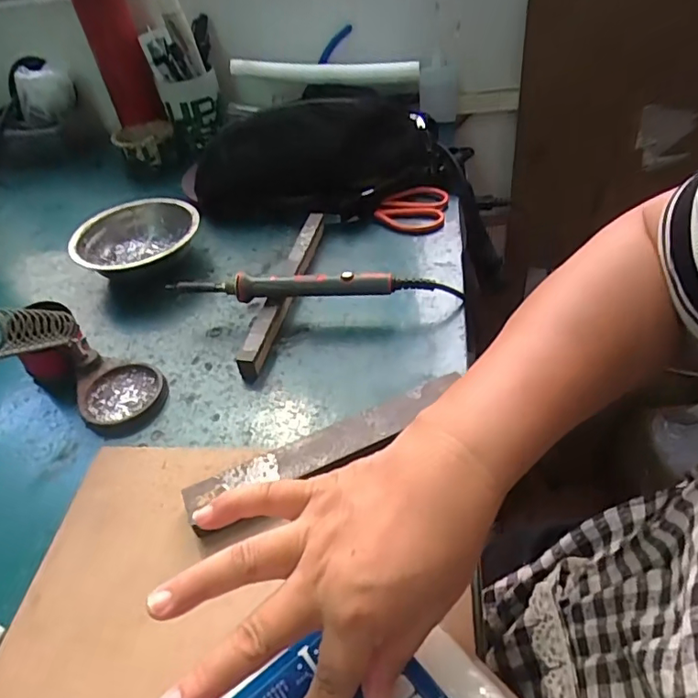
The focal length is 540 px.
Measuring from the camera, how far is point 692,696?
192 millimetres

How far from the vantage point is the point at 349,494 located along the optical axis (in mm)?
253

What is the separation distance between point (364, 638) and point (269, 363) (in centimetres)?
26.1

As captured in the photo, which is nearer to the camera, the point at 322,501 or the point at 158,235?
the point at 322,501

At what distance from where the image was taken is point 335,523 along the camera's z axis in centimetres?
24.6

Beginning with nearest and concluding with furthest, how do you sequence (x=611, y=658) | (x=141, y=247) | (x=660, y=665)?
(x=660, y=665) < (x=611, y=658) < (x=141, y=247)

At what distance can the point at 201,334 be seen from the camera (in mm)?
485

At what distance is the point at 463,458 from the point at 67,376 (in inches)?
14.05

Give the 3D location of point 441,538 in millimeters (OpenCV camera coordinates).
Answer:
(39, 79, 227)

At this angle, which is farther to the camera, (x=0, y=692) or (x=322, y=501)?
(x=0, y=692)

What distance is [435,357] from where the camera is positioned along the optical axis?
0.437 metres

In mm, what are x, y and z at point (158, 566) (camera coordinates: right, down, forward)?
(-116, 132, 330)

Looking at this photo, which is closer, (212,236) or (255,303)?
(255,303)

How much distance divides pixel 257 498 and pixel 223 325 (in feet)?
0.848

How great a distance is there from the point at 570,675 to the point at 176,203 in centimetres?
53.2

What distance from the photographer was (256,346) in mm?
440

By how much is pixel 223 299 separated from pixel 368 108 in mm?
253

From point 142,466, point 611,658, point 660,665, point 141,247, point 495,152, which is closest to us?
point 660,665

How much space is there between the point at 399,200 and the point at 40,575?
0.450 meters

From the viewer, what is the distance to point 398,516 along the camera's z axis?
233 mm

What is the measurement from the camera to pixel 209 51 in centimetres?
70.4

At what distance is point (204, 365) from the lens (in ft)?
1.501

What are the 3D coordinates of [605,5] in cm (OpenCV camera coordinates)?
(24.5, -32.9, 51.9)
